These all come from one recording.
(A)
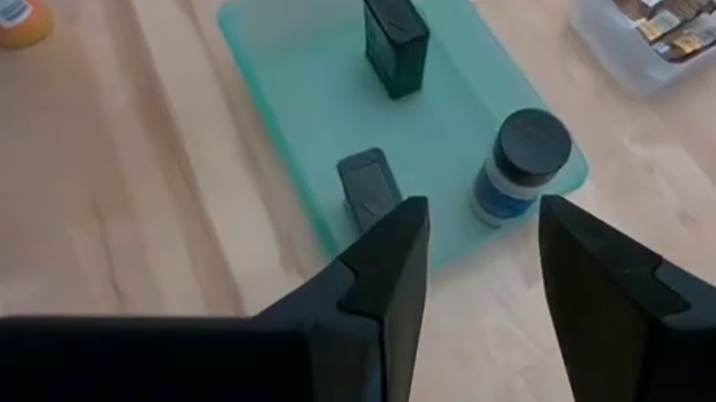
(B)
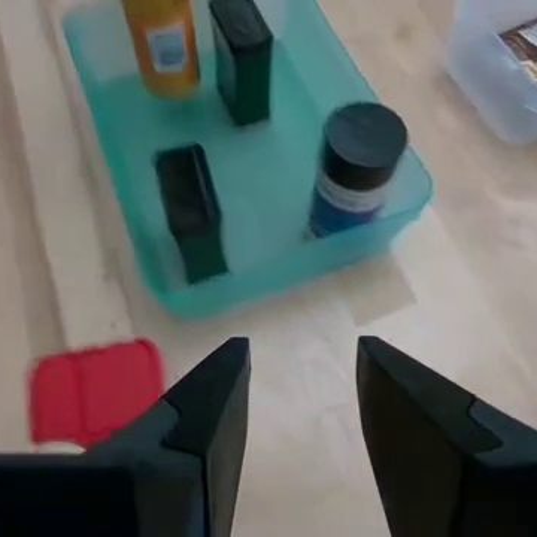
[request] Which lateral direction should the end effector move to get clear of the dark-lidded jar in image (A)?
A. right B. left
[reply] B. left
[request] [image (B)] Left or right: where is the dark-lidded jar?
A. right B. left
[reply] A. right
